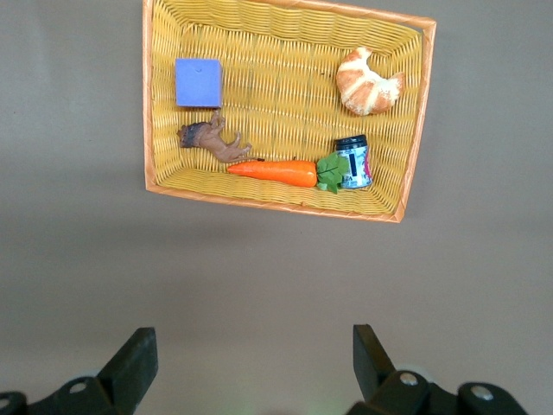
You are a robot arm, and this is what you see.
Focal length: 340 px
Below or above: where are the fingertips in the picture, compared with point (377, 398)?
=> above
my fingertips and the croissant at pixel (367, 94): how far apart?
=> 41.2 cm
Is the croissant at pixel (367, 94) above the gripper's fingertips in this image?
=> yes
